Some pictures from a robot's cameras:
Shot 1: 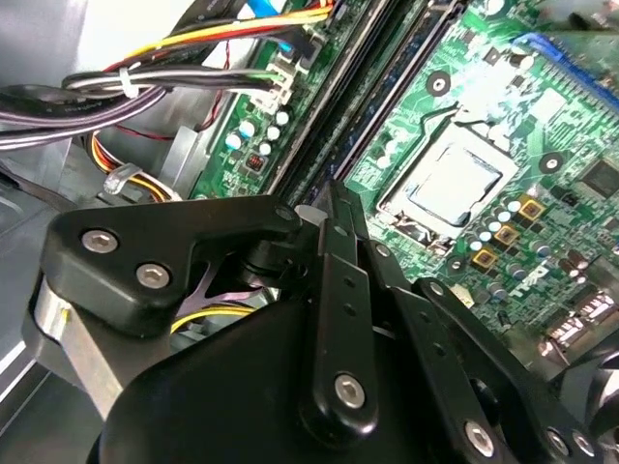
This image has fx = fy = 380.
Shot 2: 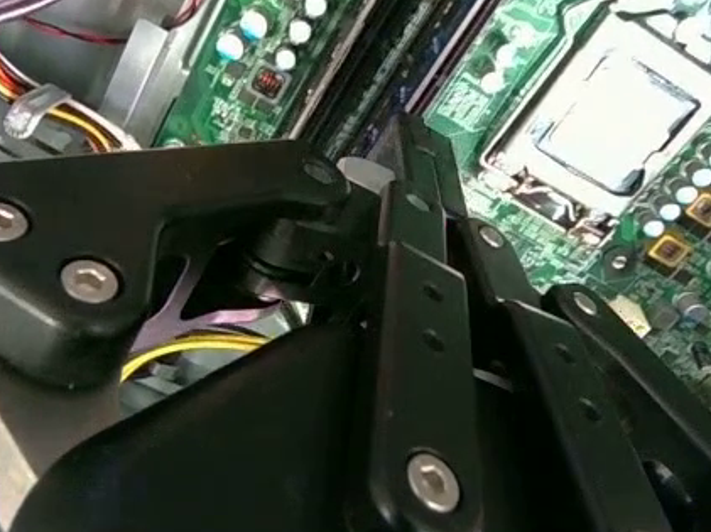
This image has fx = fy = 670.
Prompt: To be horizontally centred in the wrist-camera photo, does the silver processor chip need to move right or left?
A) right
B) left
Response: B)

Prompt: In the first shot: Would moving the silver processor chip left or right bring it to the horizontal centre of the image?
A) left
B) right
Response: A)

